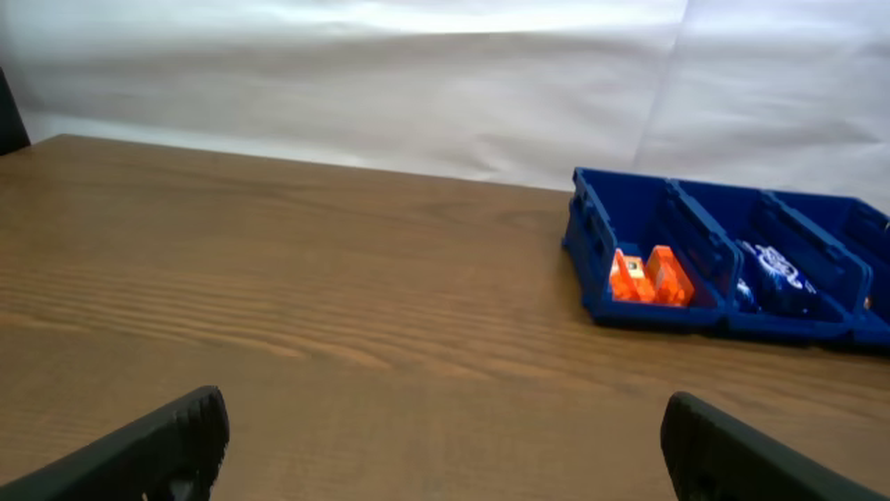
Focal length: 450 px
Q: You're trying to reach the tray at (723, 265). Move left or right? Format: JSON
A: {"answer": "right"}
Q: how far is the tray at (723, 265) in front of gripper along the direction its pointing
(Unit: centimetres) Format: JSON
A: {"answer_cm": 25.1}
